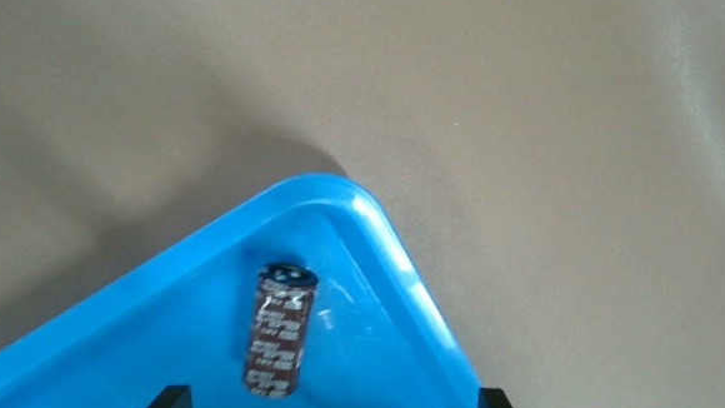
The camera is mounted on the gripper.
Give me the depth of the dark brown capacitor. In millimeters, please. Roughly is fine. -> 228 millimetres
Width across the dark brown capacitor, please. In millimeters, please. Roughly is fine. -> 25 millimetres
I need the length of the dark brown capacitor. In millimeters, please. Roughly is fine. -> 65 millimetres
